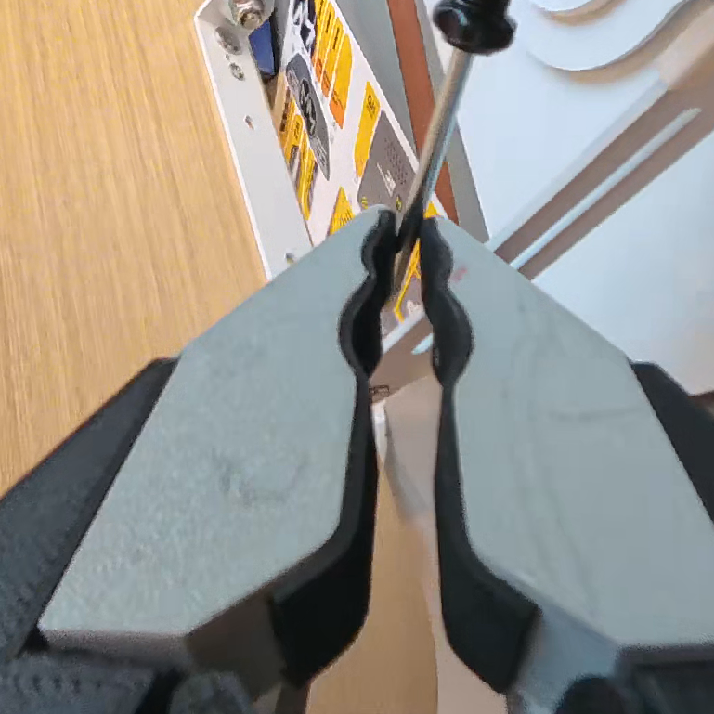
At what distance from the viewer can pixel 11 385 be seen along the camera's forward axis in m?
0.150

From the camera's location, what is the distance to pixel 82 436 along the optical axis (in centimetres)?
8.8

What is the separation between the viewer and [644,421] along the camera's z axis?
0.085m

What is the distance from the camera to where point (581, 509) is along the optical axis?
7.6 cm

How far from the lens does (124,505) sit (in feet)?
0.262

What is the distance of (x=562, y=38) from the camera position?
0.165 meters
